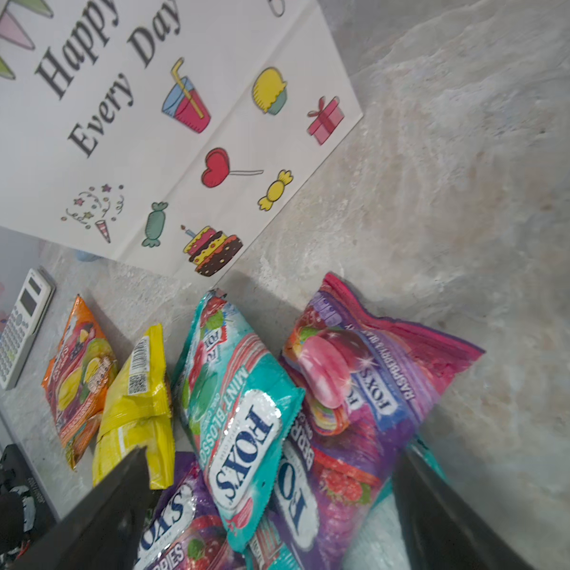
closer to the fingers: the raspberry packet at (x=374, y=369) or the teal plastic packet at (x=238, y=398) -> The raspberry packet.
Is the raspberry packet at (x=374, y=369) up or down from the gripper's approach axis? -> Down.
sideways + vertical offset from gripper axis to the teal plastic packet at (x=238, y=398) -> 2.9 cm to the left; 8.2 cm down.
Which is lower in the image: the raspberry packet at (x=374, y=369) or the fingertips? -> The fingertips.
